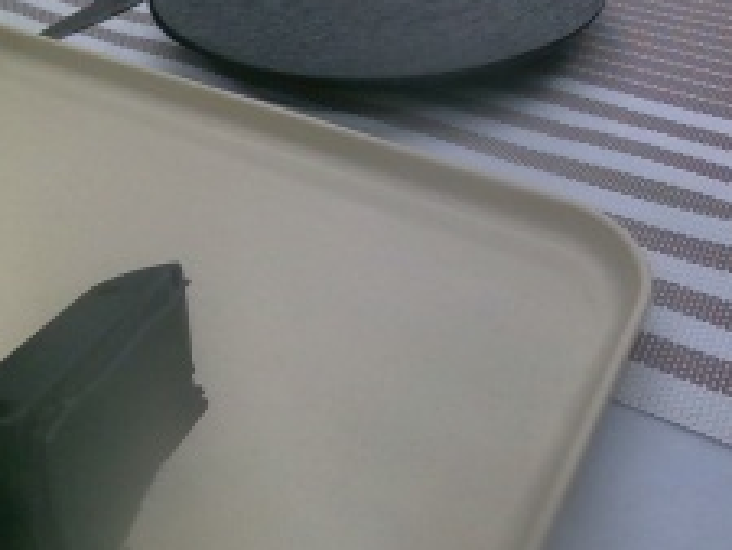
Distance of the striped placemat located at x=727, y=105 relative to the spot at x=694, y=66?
3.2 cm

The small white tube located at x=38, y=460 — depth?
I'd need a view that shows the small white tube, and this one doesn't.

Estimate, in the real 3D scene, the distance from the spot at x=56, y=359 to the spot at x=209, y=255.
14.3 cm

